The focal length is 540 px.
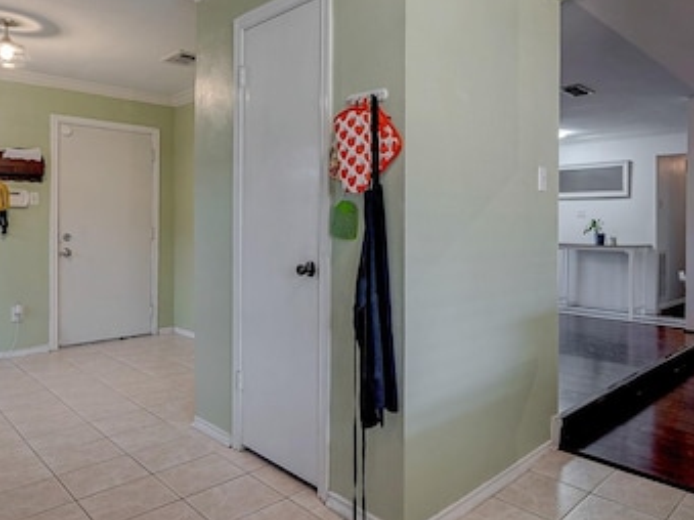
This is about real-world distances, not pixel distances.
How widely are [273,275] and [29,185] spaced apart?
3.39m

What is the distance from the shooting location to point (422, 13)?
1861 millimetres

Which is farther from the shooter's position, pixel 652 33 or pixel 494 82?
pixel 652 33

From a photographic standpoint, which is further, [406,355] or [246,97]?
[246,97]

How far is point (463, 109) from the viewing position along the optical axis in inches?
80.7

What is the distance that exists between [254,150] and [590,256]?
5405mm

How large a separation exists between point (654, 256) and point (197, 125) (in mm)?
5505

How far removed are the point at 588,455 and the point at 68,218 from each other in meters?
4.56

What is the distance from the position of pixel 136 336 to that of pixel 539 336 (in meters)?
4.20

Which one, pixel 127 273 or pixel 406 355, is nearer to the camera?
pixel 406 355

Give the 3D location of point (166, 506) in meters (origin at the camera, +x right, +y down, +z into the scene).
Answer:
(-0.70, 0.97, 2.35)

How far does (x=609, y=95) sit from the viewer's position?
4.86 metres

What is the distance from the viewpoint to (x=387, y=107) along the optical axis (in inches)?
75.0

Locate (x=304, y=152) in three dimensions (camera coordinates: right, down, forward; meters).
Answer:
(-0.17, -0.46, 2.27)

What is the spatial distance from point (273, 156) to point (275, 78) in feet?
1.15

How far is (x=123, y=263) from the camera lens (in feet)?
17.8

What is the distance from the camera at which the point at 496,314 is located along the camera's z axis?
2.27 metres

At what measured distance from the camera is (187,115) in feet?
18.1

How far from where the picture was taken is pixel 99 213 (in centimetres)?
524

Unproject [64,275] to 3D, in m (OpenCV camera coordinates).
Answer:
(-2.43, 0.10, 5.10)

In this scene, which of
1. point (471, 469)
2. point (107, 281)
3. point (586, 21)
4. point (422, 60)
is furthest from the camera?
point (107, 281)

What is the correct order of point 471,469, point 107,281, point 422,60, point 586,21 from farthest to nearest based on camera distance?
point 107,281 → point 586,21 → point 471,469 → point 422,60

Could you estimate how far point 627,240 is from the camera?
7022 millimetres
